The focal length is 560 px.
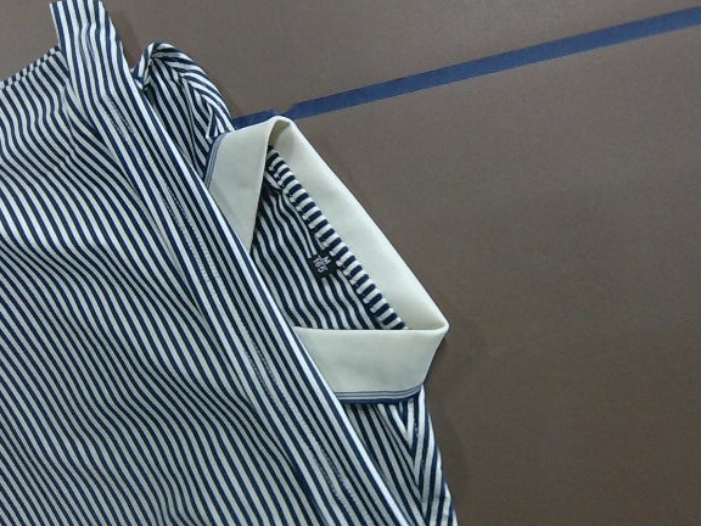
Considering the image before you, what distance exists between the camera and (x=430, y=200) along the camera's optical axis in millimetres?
320

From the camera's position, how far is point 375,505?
28.3cm

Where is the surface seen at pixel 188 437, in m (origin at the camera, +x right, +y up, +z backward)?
(-0.092, -0.099, -0.322)

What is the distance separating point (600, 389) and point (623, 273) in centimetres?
6.2

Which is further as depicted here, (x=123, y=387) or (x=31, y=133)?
(x=31, y=133)

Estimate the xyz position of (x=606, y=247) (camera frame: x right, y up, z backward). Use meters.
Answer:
(0.137, 0.008, -0.297)

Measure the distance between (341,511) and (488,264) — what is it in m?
0.15

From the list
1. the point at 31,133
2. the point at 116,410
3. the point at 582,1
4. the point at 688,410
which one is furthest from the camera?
the point at 31,133

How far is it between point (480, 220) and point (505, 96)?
72 millimetres

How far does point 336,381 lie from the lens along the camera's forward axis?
0.30m

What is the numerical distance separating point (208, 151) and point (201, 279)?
0.08m

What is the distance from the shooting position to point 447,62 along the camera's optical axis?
32.4cm

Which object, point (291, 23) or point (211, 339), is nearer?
point (211, 339)

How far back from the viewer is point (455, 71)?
32.2cm

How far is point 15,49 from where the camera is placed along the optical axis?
391 mm

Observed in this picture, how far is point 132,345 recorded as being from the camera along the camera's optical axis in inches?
12.82

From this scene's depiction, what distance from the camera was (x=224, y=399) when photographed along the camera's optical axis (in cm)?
30.9

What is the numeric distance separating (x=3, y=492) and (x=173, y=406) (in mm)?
137

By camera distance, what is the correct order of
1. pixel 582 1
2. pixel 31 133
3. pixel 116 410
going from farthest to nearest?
1. pixel 31 133
2. pixel 116 410
3. pixel 582 1

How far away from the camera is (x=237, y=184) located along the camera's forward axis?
32.2cm

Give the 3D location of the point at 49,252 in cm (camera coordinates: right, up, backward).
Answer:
(-17.9, 0.6, -34.0)

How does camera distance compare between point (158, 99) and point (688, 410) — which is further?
point (158, 99)

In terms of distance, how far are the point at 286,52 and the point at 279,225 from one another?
10.8 cm
